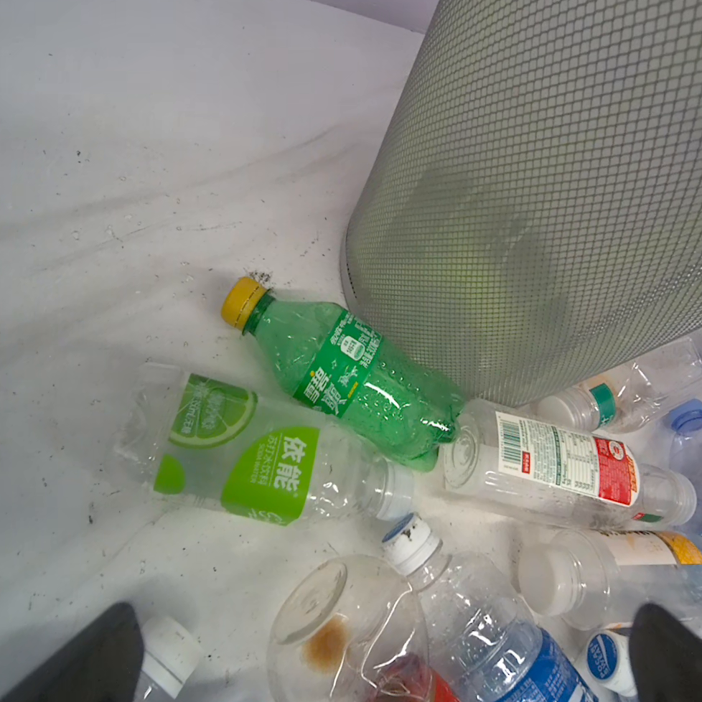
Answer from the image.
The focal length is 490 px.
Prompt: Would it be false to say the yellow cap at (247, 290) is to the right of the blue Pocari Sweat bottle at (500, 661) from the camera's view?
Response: Yes.

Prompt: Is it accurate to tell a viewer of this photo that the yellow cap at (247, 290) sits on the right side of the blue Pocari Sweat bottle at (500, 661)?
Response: No.

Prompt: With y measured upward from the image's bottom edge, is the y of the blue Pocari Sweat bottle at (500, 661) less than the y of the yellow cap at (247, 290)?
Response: Yes.

